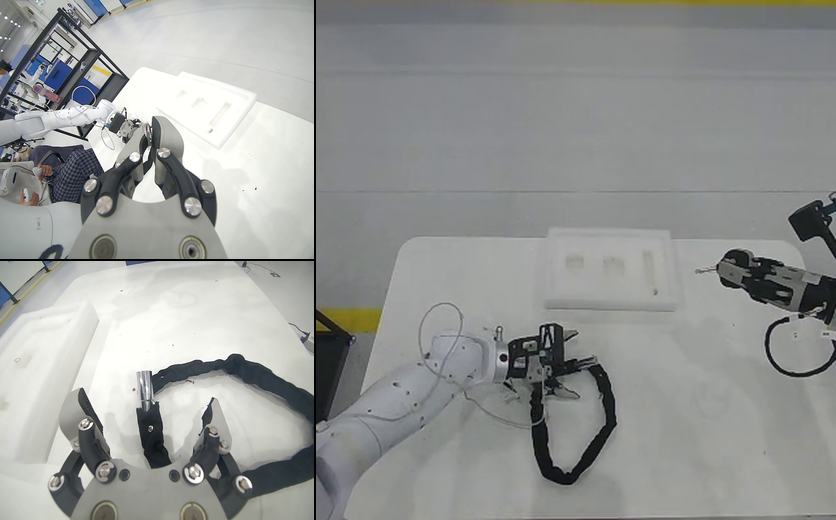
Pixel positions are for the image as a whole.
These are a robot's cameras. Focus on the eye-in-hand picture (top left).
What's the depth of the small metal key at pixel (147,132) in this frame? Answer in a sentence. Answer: The range from the camera to the small metal key at pixel (147,132) is 11.4 centimetres.
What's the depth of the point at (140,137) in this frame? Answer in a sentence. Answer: The range from the camera to the point at (140,137) is 10.9 centimetres.
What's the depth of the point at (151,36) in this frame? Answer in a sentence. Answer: The range from the camera to the point at (151,36) is 205.3 centimetres.
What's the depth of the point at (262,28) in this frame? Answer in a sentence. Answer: The range from the camera to the point at (262,28) is 105.1 centimetres.
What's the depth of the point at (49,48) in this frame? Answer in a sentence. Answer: The range from the camera to the point at (49,48) is 383.1 centimetres.
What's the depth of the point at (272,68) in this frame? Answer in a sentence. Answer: The range from the camera to the point at (272,68) is 88.4 centimetres.
